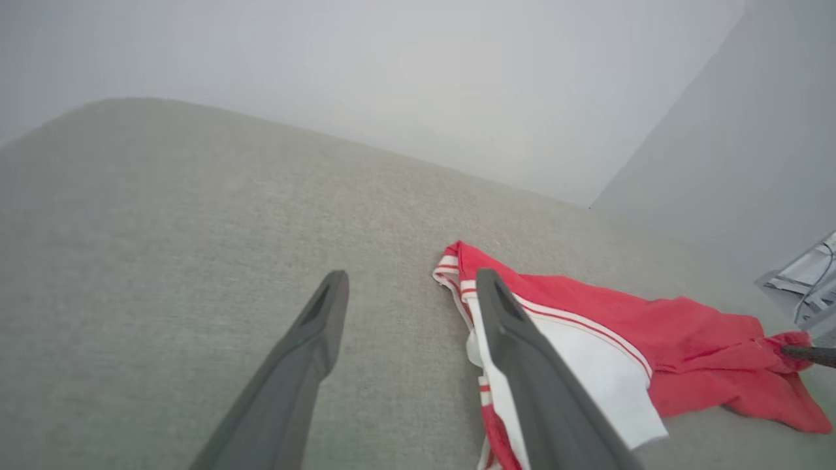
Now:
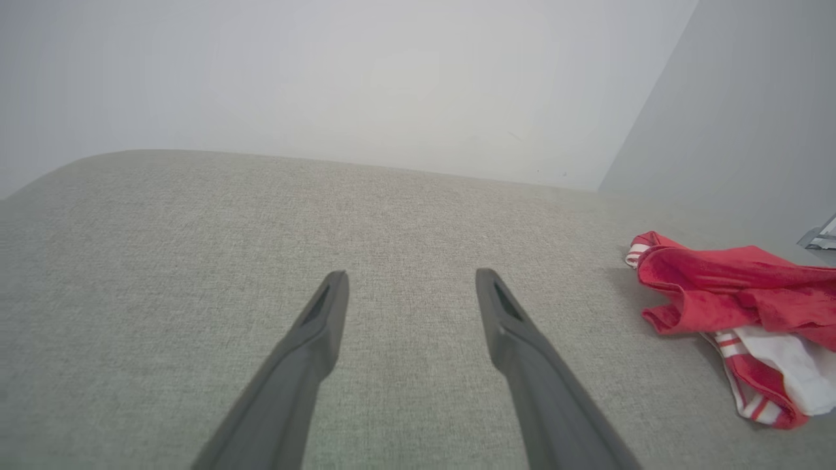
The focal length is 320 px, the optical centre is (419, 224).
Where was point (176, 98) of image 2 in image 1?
[203, 49]
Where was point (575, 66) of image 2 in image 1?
[595, 87]
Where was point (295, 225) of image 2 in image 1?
[332, 208]
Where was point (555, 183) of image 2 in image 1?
[554, 192]
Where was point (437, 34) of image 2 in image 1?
[474, 33]
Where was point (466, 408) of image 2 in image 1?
[477, 393]
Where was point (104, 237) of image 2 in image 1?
[151, 195]
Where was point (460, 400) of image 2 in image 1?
[473, 385]
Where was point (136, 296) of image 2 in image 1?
[193, 258]
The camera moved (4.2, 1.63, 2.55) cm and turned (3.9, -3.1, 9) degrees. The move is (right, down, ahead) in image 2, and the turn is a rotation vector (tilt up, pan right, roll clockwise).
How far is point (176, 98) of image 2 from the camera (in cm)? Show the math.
In image 1: (203, 49)
Lens distortion: too large to triangulate
Depth ≈ 50.9 cm
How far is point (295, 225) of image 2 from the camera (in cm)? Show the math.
In image 1: (332, 208)
Lens distortion: small
Without the rotation = (332, 208) rotated by (-3.9, 3.1, -9) degrees = (351, 242)
Disparity in x = 351 − 295 = 56 px
Pixels from centre = 351 − 419 = -68 px
Depth = (focal length × move right − pixels from centre × move ahead) / disparity = (320 × 4.2 − (-68) × 2.55) / 56 = (1344 − (-173.4)) / 56 = 1517.4 / 56 = 27.1 cm
